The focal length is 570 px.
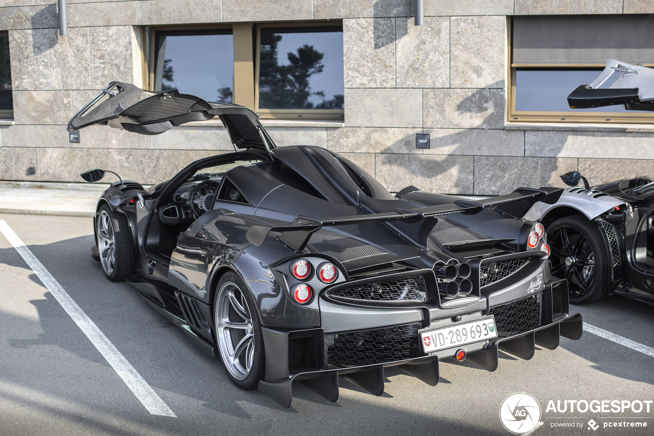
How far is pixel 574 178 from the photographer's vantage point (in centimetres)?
473

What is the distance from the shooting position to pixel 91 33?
10.8m

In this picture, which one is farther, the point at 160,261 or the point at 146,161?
the point at 146,161

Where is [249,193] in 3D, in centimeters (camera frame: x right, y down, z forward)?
(-53, -17, 391)

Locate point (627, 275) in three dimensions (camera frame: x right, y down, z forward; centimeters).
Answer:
(231, 44, 435)

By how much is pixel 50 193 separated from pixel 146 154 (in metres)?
1.97

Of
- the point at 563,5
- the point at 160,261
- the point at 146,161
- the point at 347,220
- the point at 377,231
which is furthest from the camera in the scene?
the point at 146,161

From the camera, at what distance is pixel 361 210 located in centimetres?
362

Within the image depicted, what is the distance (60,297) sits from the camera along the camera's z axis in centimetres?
498

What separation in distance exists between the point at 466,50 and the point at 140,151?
20.7 ft

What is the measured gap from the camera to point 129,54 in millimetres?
10727

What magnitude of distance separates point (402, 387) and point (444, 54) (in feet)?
24.2

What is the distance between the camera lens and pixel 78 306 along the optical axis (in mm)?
4738

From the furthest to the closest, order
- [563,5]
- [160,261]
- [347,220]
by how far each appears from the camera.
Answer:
[563,5] > [160,261] > [347,220]

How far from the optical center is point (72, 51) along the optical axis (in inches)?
432

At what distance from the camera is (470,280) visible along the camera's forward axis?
3.02 m

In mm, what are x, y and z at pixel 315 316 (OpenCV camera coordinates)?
(-59, 487, 2789)

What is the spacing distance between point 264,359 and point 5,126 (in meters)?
10.9

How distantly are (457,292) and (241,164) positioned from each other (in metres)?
2.16

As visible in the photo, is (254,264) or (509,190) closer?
(254,264)

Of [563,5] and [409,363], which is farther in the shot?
[563,5]

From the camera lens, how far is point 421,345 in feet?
9.41

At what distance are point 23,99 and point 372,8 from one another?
283 inches
